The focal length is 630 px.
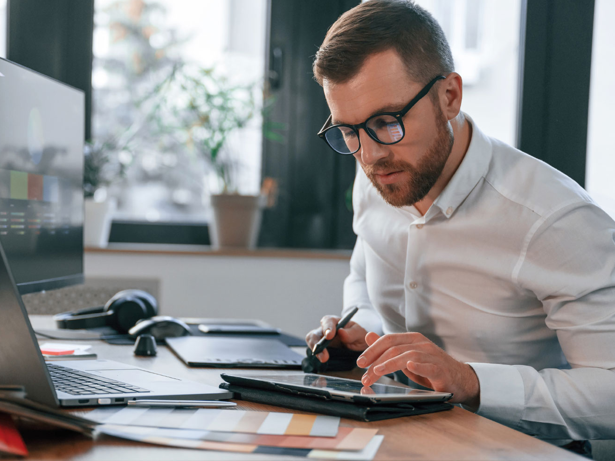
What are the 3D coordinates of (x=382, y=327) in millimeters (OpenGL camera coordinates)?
(176, -231, -1493)

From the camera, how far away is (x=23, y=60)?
251 cm

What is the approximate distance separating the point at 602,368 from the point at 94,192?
1982 mm

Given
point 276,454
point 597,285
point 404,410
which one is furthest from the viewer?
point 597,285

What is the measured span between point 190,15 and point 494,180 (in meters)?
1.81

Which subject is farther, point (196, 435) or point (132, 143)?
point (132, 143)

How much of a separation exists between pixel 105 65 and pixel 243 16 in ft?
2.01

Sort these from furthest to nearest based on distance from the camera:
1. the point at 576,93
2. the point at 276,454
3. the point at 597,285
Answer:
the point at 576,93, the point at 597,285, the point at 276,454

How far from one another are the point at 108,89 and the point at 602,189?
2.01 metres

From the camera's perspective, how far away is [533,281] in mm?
1110

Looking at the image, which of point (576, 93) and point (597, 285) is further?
point (576, 93)

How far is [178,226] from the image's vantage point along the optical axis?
2.66m

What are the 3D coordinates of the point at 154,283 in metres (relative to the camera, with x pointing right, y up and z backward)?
(-0.57, -0.20, -2.33)

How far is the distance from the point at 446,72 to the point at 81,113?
2.72 ft

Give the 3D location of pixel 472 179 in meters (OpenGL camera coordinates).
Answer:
(0.32, 0.10, -1.23)

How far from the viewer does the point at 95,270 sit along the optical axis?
2.31 m

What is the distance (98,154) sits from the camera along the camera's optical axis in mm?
2401

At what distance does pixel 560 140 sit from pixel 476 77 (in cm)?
46

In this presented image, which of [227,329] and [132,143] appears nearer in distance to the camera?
[227,329]

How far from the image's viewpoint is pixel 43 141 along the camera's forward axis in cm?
126

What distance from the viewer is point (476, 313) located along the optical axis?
1.22m

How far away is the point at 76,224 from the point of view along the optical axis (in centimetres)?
144

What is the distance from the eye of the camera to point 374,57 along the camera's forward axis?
3.72ft
